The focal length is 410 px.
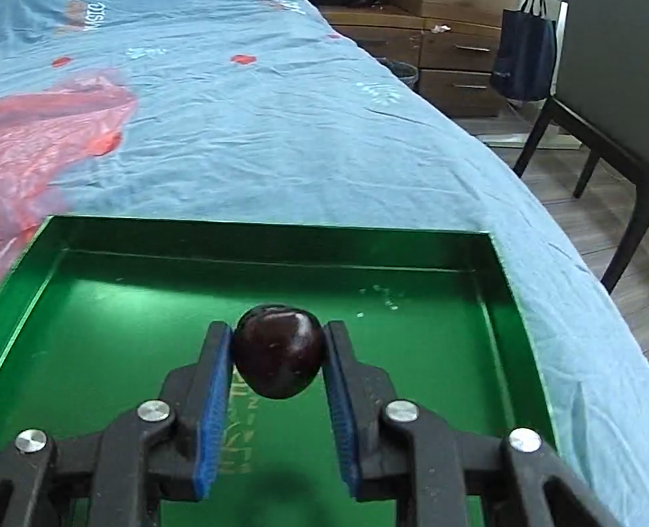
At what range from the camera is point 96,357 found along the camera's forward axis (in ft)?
0.619

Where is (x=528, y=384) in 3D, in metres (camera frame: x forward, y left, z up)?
(0.173, -0.098, -0.058)

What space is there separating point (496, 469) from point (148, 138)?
1.328 feet

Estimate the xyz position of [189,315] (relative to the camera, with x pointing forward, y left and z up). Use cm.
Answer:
(21.6, 7.3, -2.9)

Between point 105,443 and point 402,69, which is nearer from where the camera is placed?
point 105,443

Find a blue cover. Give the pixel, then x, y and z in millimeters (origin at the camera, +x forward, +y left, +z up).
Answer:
(220, 99), at (454, 123, 197)

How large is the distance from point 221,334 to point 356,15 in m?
1.481

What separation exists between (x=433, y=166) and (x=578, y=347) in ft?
0.677

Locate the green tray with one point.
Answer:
(421, 311)

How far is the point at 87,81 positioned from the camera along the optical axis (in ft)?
1.558

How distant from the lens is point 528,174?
1340 mm

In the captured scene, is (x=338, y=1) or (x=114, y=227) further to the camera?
(x=338, y=1)

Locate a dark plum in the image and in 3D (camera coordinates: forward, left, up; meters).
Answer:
(277, 360), at (0.109, 0.012, -0.026)

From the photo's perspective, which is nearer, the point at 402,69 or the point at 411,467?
the point at 411,467

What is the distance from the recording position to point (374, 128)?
1.343 feet

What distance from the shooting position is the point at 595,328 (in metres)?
0.231

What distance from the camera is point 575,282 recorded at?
0.875 ft

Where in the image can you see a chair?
(642,73)

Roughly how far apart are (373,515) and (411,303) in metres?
0.119

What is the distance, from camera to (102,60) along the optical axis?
58.1cm

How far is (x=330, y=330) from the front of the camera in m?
0.115
